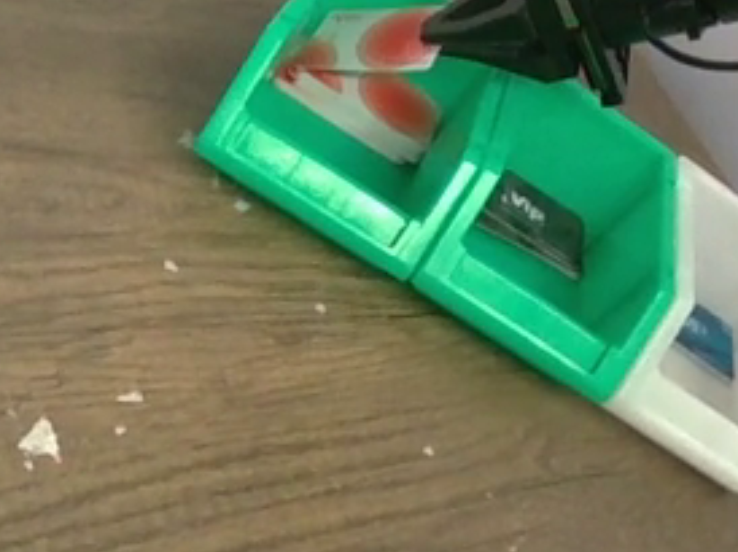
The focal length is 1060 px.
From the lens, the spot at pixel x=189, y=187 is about 51.9 centimeters away.
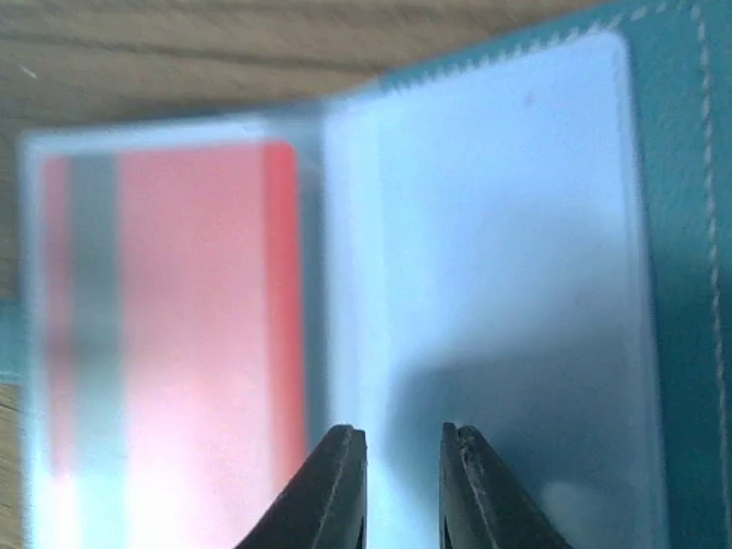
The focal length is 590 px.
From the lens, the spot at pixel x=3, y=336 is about 15.1 centimeters away.
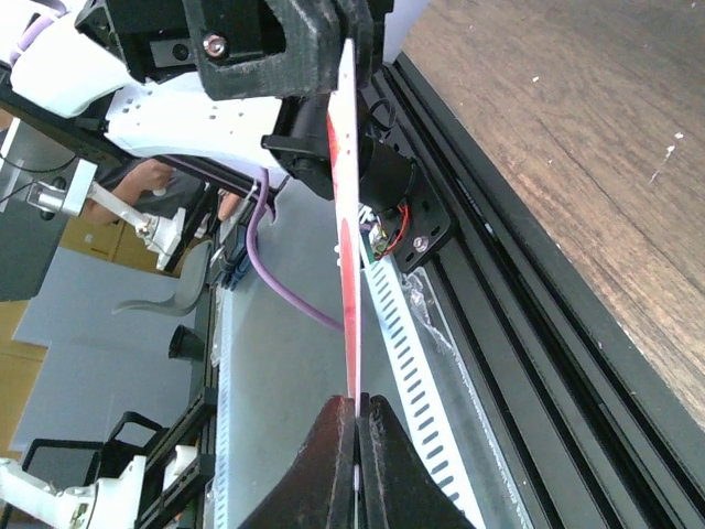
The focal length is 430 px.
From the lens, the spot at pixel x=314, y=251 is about 58.3 centimeters away.
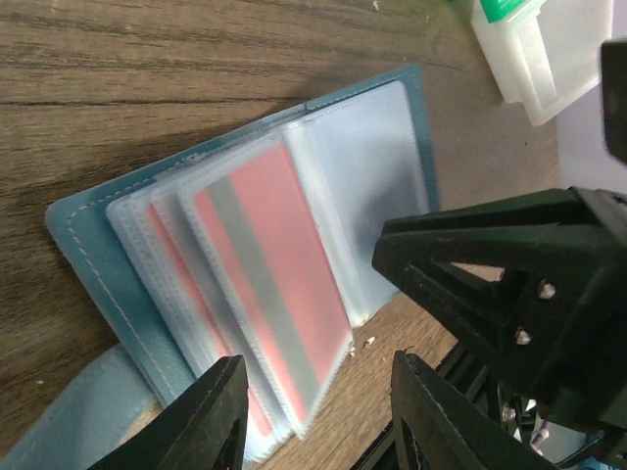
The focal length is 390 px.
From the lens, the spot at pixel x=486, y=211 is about 16.0 centimeters away.
